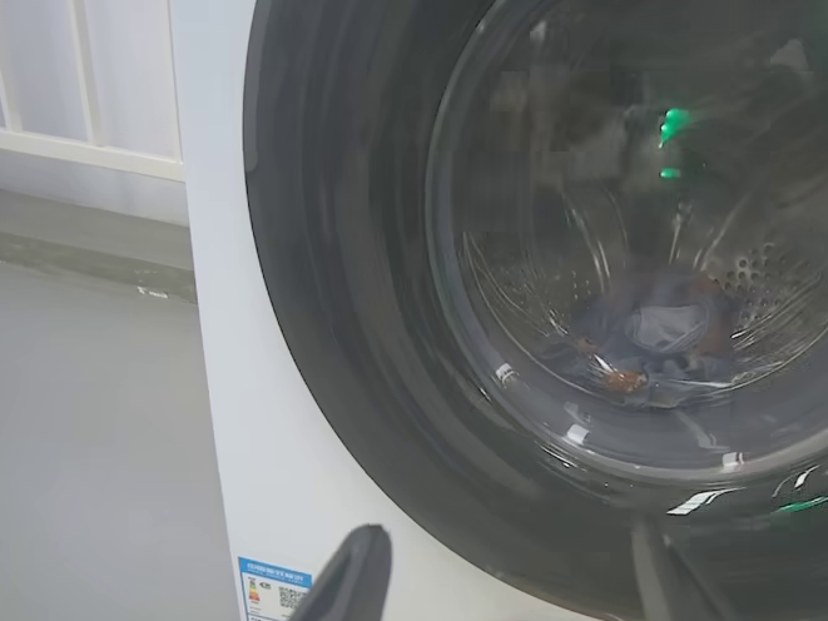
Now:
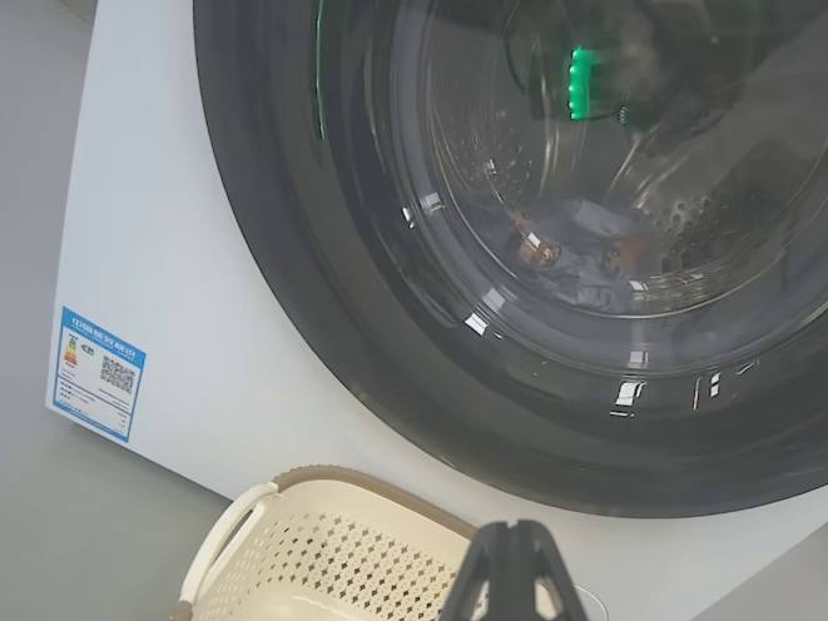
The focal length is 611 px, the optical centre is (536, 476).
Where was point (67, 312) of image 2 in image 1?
[241, 560]
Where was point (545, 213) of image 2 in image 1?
[606, 334]
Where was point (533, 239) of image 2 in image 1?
[603, 365]
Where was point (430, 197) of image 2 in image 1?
[501, 367]
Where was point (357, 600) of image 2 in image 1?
out of view
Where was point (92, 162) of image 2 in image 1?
[227, 437]
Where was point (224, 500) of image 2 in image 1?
out of view
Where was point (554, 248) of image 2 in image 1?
[628, 370]
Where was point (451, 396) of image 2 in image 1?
[577, 536]
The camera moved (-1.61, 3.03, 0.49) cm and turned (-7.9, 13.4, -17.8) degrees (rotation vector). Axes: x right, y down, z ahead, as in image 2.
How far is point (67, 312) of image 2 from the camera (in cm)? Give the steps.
Match in image 1: (241, 560)
Lens distortion: too large to triangulate
Estimated depth ~ 45.0 cm
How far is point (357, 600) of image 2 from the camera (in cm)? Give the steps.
Match in image 1: out of view, so can't triangulate
Estimated depth ~ 57.8 cm
